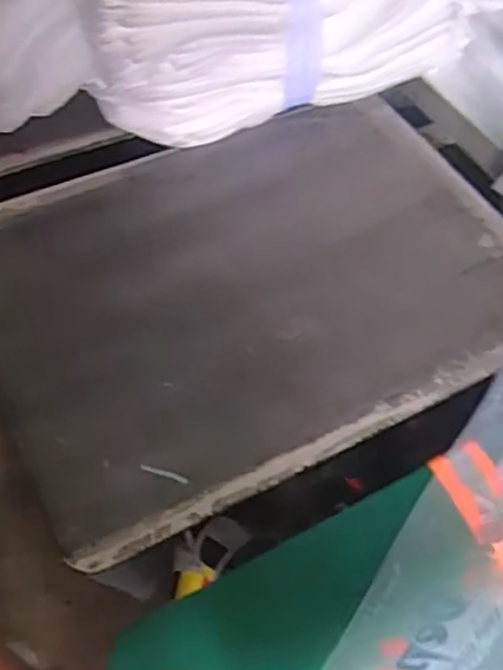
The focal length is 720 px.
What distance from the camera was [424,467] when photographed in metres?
0.631

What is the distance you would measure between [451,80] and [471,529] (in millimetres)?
643

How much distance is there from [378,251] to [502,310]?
0.138 meters

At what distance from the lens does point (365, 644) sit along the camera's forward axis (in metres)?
0.527

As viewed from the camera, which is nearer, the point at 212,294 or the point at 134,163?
the point at 212,294

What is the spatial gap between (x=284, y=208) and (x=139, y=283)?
0.617 feet

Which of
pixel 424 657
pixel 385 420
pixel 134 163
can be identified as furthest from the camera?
pixel 134 163

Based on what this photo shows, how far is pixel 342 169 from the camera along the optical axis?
83.7 centimetres

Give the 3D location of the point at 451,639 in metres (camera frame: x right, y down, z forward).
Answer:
(0.140, 0.213, 0.516)

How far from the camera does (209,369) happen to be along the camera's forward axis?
67.4 centimetres

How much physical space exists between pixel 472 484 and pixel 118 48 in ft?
1.646

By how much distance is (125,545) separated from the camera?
0.568 metres

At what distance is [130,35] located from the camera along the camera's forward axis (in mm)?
655

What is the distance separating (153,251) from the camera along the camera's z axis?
75.9 cm

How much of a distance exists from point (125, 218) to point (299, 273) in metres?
0.200

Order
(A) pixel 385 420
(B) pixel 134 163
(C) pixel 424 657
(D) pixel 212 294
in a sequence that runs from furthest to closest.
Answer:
(B) pixel 134 163, (D) pixel 212 294, (A) pixel 385 420, (C) pixel 424 657

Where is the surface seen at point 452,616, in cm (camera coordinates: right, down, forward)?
(14.6, 20.4, 53.5)

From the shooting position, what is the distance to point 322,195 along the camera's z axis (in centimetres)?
80.9

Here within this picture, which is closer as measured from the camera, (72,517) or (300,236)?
(72,517)

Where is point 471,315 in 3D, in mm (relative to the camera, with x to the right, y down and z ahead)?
(219, -20, 724)

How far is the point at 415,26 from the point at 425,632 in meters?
0.615

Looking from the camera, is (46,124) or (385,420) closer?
(385,420)

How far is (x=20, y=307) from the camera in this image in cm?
70.2
